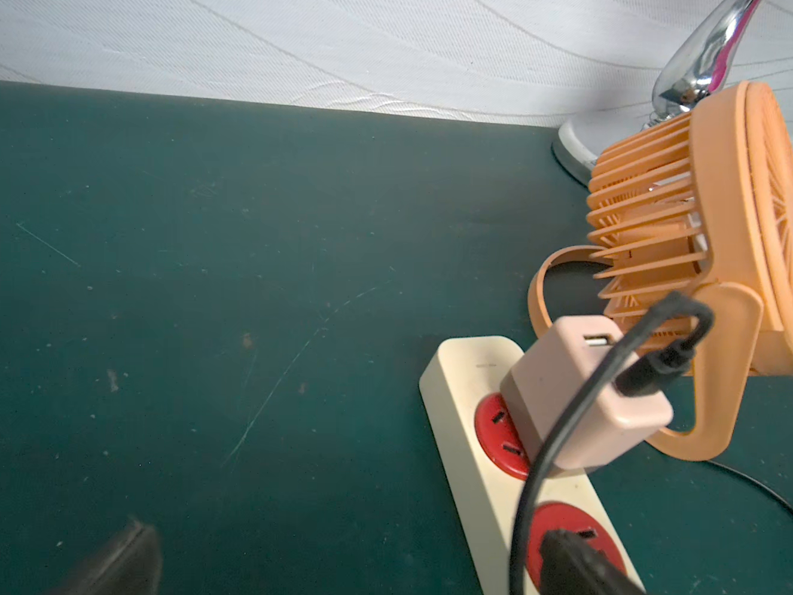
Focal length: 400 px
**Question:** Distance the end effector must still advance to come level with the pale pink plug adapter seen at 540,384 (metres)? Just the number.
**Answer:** 0.058

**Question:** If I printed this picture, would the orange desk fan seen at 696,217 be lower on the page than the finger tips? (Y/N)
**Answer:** N

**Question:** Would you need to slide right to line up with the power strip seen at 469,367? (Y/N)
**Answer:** Y

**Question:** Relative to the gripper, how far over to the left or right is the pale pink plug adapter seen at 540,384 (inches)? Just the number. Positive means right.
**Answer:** 2.7

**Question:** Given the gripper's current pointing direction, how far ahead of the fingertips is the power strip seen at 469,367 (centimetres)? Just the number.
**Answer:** 9.1

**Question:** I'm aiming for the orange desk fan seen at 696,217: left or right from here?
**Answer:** right

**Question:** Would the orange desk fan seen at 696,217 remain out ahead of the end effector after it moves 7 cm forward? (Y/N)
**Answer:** Y

